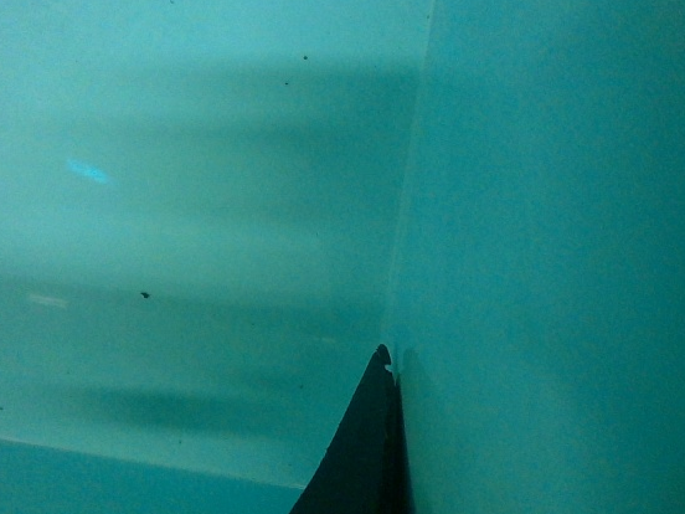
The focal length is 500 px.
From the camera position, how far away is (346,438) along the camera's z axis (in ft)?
0.240

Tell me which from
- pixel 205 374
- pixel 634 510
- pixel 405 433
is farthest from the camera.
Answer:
pixel 205 374

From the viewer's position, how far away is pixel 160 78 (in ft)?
0.424

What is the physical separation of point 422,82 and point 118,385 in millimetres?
127

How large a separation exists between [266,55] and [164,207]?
0.050 m

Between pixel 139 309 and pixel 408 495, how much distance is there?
0.103m

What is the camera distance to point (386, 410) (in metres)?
0.079

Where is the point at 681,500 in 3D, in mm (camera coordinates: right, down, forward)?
(27, 19, 39)

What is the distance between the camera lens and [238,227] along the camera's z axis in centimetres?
13.9

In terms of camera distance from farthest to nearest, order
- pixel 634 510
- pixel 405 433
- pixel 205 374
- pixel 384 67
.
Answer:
1. pixel 205 374
2. pixel 384 67
3. pixel 405 433
4. pixel 634 510

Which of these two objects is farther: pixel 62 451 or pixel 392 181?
pixel 62 451

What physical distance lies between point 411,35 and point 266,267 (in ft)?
0.236

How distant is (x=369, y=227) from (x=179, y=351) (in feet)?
0.227

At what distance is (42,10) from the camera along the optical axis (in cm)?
12.8

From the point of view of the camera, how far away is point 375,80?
124 mm

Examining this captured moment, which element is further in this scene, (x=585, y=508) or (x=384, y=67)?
(x=384, y=67)

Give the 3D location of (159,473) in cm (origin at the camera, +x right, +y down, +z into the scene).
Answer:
(-5.8, 6.9, 15.8)

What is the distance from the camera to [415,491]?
7.5cm

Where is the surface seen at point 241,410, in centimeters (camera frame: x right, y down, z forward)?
(-3.1, 4.7, 15.2)

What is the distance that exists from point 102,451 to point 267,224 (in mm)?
94

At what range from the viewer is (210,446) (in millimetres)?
156

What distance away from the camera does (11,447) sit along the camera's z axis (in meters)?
0.162

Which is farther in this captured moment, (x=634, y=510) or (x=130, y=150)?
(x=130, y=150)
